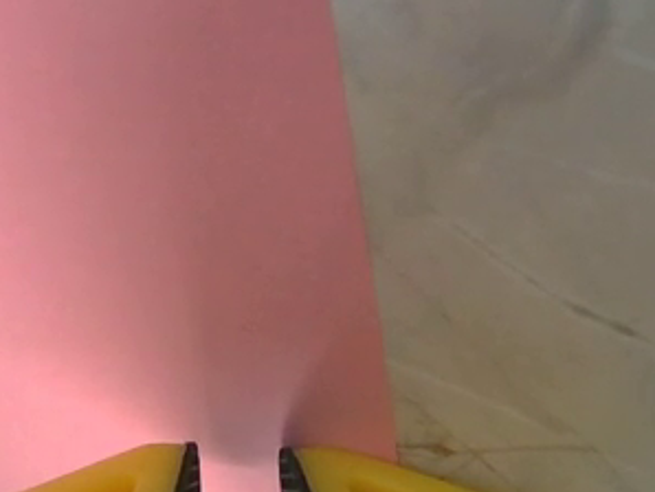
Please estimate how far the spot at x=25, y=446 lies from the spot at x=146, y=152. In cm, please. I get 6.5cm.
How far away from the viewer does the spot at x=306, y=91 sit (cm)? Roughly 6.4cm.
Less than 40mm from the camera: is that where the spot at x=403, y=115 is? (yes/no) no
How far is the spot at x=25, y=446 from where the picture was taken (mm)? Approximately 121mm.
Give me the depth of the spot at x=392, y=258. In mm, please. It's about 71mm away.
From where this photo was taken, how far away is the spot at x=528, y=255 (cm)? The camera is 6.5cm from the spot at x=528, y=255.
